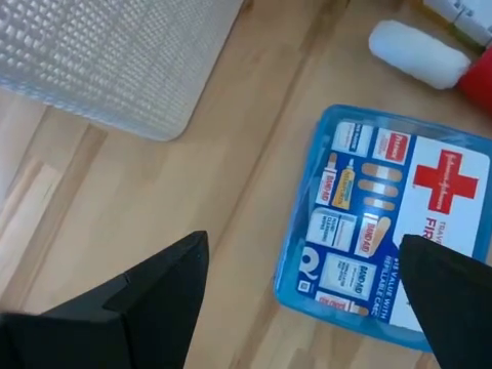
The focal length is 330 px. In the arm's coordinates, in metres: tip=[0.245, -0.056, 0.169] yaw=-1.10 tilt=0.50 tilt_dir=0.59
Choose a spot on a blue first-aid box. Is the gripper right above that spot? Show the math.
Blue first-aid box: pixel (392, 226)
Where the gripper would land: (299, 240)
Offset right in the image ≈ 0.064 m
Offset up in the image ≈ 0.010 m
Image right, in the arm's axes = (cos(yaw), sin(yaw)) = (cos(-1.10), sin(-1.10)) = (0.454, -0.891)
Image up, in the arm's axes = (-sin(yaw), cos(yaw)) = (0.891, 0.454)
Move = offset right × image right + offset up × image up = 0.064 × (0.454, -0.891) + 0.010 × (0.891, 0.454) = (0.038, -0.052) m
New position = tip + move = (0.245, -0.056) + (0.038, -0.052) = (0.283, -0.108) m
Length of the move = √(0.038² + (-0.052)²) = 0.064 m
Lined up (within 0.02 m)? 0.064 ≥ 0.02, so no
